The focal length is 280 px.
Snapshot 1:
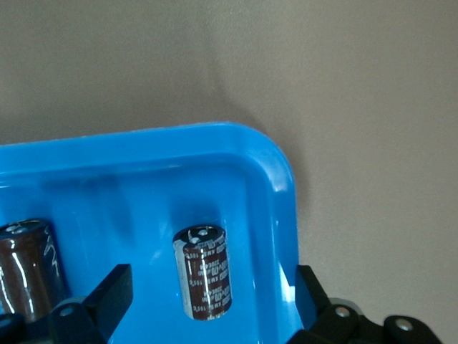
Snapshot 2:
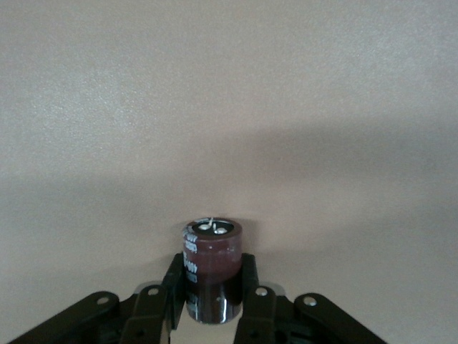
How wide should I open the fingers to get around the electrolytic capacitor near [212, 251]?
3 cm
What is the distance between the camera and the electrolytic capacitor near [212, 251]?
13 cm
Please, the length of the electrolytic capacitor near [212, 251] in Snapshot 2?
5 cm
